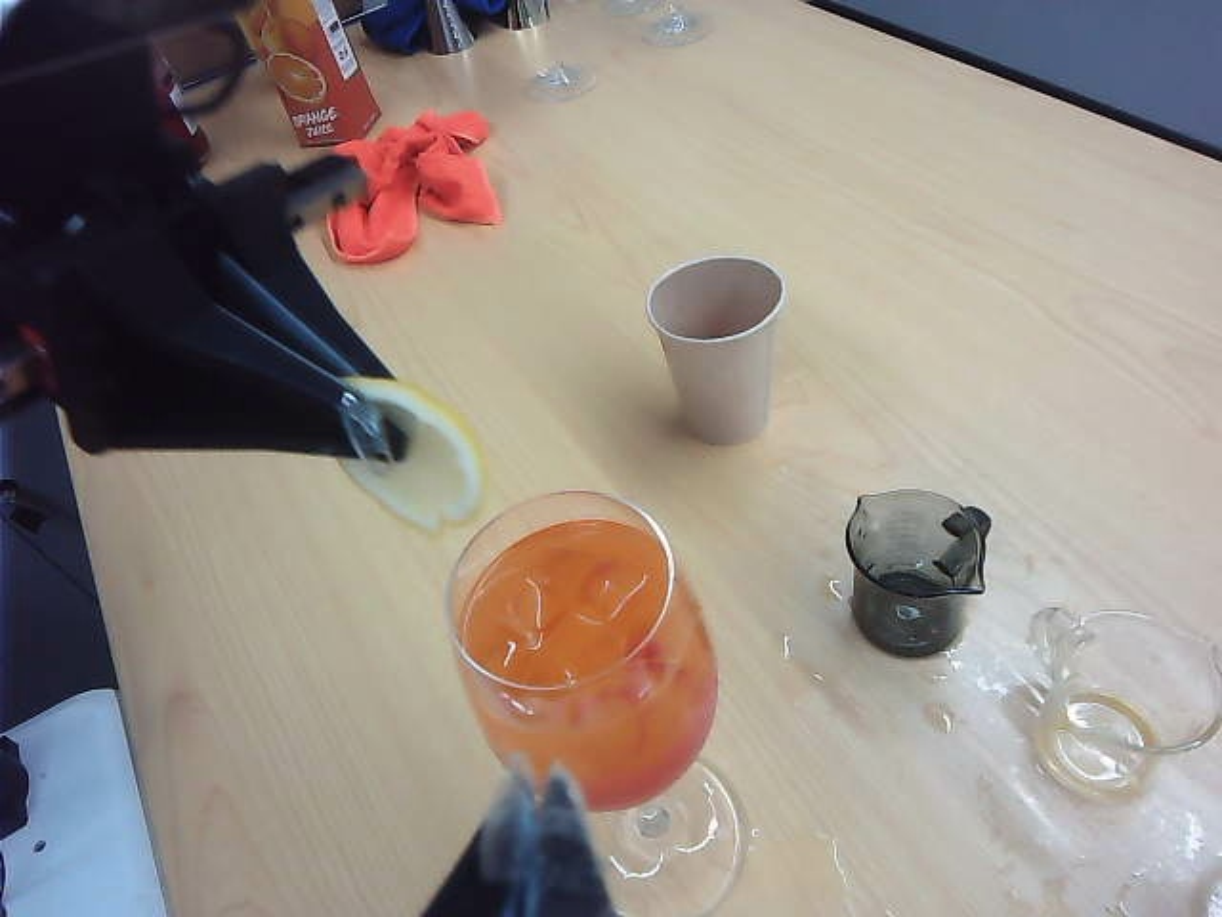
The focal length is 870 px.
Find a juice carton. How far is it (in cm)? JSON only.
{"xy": [308, 65], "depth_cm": 78.9}
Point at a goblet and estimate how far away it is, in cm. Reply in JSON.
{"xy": [575, 612], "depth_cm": 25.0}
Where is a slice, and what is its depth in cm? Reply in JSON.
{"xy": [424, 461], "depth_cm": 22.0}
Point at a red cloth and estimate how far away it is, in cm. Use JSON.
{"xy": [411, 182], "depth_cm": 75.9}
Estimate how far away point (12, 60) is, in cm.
16.8
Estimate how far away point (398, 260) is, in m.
0.719
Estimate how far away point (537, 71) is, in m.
0.913
